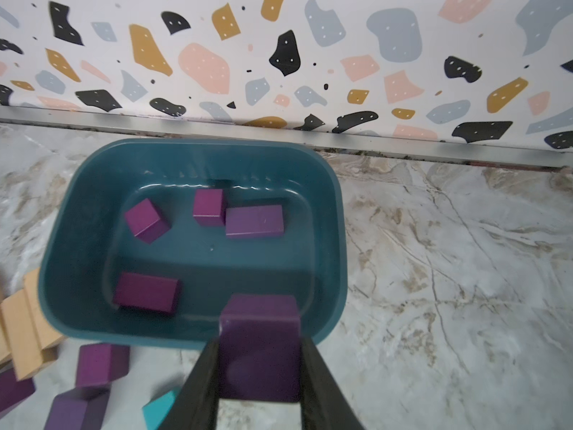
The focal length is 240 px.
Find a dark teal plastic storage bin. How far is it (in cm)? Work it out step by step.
Location: (70, 223)
Opposite edges: (49, 239), (345, 248)
Size in the image = √((345 − 49)² + (248 − 239)²) = 296 px
Real size ≈ 24.4 cm
Depth = focal length × real size / size in the image = 240 × 24.4 / 296 = 19.8 cm
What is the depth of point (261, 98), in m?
0.296
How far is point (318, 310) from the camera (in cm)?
21.4
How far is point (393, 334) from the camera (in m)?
0.228
